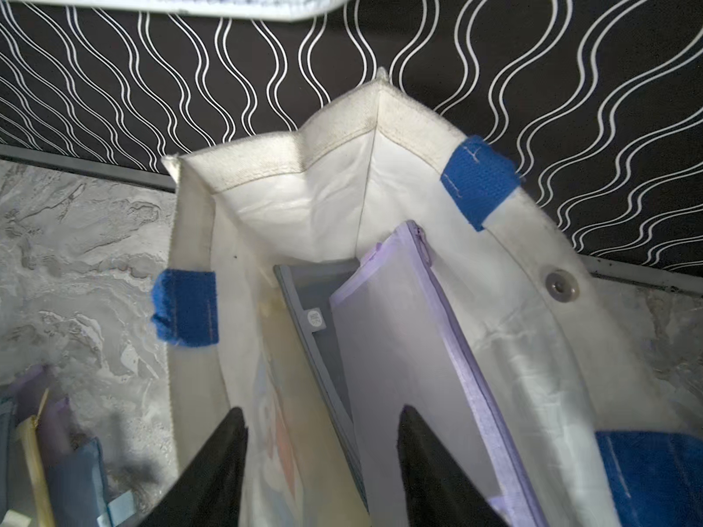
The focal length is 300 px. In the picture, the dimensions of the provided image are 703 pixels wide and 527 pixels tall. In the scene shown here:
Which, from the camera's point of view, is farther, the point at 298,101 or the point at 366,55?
the point at 298,101

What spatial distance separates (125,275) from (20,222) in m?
0.21

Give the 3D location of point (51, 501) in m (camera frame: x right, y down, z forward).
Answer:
(-0.317, 0.234, 0.284)

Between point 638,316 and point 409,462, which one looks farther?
point 638,316

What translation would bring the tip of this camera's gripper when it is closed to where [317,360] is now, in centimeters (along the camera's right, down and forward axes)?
(-2.3, 3.0, 16.1)

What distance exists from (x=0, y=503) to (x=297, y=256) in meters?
0.41

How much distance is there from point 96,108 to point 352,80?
0.36 metres

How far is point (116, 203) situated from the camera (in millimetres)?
416

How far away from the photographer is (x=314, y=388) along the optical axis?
25.3 cm

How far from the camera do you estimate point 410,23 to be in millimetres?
220

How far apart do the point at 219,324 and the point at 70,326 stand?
1.153 ft

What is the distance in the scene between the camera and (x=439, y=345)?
0.21 metres

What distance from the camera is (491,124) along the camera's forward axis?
0.28 m

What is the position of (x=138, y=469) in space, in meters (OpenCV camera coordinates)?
(-0.231, 0.208, 0.300)

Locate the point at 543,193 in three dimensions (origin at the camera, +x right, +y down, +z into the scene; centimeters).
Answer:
(20.1, -7.0, 33.3)

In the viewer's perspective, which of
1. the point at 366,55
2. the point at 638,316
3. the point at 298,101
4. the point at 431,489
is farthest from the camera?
the point at 638,316

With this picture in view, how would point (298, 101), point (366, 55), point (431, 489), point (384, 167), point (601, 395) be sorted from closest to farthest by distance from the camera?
point (431, 489) < point (601, 395) < point (384, 167) < point (366, 55) < point (298, 101)

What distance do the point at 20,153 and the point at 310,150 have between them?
633 millimetres

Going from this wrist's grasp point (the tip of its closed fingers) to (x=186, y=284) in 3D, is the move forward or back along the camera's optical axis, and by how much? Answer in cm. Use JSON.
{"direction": "forward", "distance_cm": 5.2}

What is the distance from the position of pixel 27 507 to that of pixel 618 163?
0.66m

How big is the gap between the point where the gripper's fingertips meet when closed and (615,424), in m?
0.12

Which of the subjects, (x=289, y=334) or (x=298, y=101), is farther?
(x=298, y=101)

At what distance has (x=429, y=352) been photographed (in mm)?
213

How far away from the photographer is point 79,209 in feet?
1.36

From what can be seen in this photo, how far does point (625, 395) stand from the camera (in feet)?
0.44

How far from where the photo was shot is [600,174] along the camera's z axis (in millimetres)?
297

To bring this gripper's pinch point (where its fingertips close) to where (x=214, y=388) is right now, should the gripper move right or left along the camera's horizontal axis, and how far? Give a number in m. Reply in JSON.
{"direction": "left", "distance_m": 0.062}
